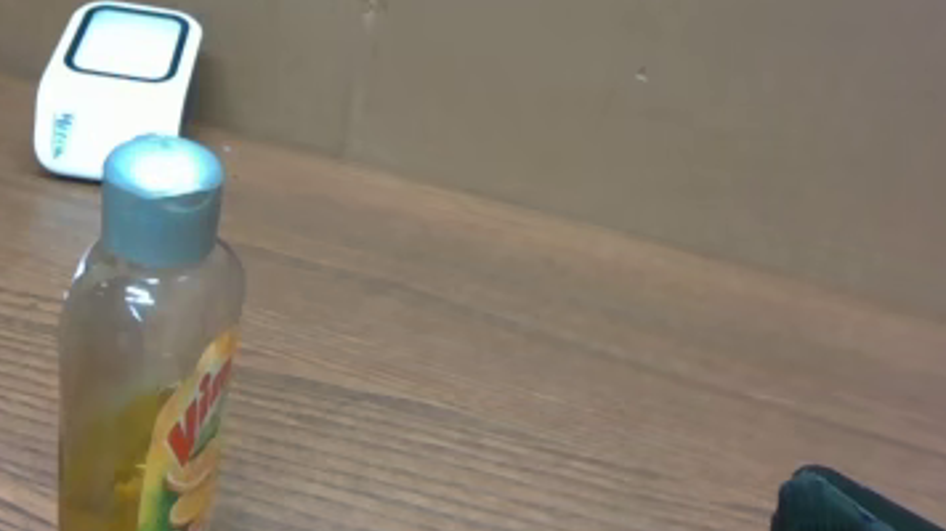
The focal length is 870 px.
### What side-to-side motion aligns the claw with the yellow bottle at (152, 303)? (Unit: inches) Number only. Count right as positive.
-2.1

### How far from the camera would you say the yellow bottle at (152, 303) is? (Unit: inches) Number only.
8.7

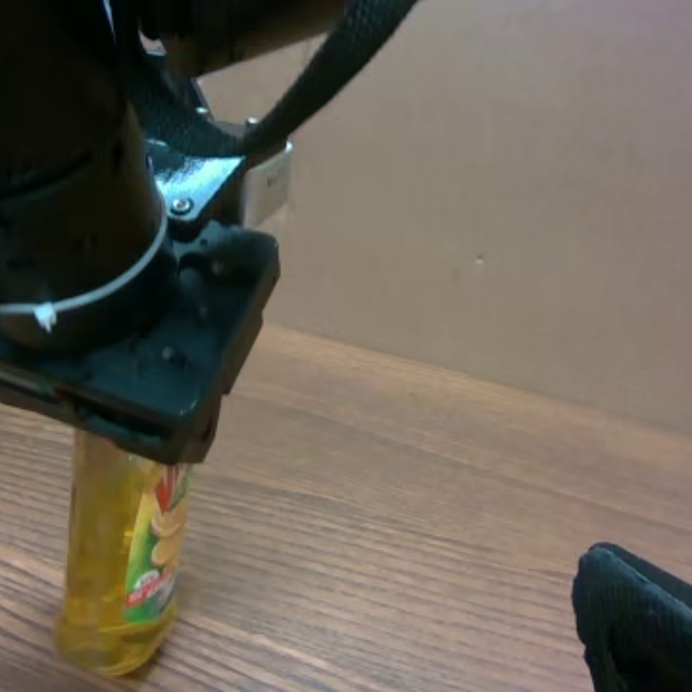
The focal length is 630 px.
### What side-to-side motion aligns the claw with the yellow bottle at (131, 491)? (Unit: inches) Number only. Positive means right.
-2.1

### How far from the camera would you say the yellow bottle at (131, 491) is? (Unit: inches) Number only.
8.9

